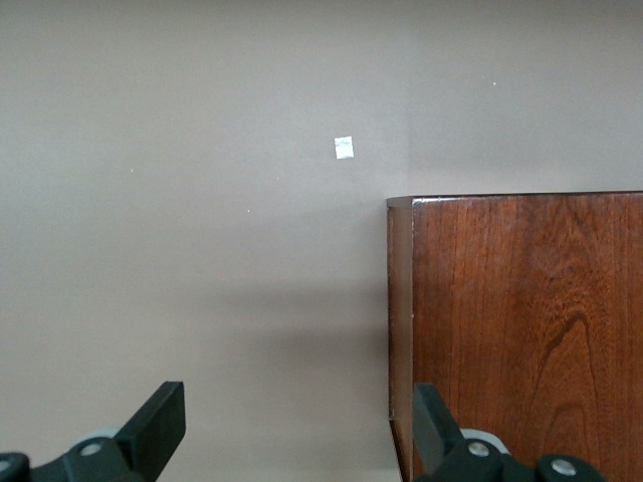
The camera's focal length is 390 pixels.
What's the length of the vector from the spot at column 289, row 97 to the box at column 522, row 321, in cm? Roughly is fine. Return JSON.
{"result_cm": 41}
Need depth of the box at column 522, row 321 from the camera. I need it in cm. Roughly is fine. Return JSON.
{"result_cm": 36}
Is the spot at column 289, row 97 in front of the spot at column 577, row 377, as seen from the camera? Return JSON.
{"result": false}
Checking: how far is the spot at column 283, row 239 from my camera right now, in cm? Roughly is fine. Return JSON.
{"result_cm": 57}
